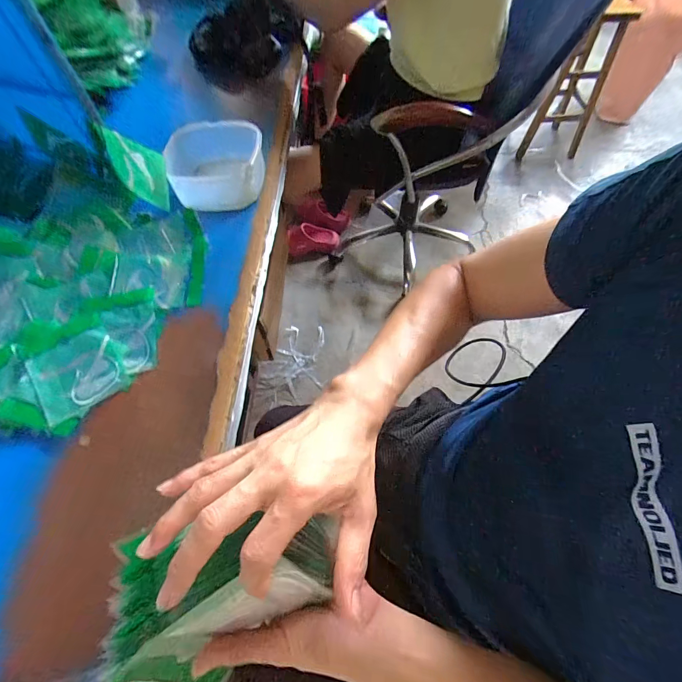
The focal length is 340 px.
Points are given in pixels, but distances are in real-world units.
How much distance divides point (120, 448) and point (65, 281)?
0.28 m

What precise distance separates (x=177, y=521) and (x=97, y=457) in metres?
0.25

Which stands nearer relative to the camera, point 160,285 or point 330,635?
point 330,635

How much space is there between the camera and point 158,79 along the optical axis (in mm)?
904

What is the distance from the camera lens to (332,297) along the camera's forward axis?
142.0 cm

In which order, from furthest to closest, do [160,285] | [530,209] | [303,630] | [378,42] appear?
[530,209]
[378,42]
[160,285]
[303,630]

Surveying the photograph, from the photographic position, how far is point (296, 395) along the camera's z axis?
1.20m

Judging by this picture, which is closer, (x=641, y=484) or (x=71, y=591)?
(x=641, y=484)

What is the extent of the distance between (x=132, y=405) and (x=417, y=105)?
0.79 m

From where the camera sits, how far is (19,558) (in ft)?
1.11

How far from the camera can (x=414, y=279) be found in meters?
1.40

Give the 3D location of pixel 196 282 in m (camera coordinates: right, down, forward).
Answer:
(-0.218, -0.088, 0.517)

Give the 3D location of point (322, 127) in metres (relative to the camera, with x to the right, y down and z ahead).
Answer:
(-0.061, -0.694, 1.128)

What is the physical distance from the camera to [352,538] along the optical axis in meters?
0.22

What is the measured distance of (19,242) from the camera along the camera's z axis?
509 mm

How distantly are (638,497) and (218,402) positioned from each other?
1.303 feet

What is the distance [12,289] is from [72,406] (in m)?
0.21

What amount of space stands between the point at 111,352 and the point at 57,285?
155 millimetres

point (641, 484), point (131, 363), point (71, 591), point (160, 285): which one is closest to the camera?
point (641, 484)

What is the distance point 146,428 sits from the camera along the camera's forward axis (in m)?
0.41

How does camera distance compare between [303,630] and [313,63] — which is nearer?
[303,630]

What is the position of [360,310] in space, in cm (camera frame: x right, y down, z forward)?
(7.6, -12.0, 137.7)

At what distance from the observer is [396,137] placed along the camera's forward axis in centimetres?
83.6
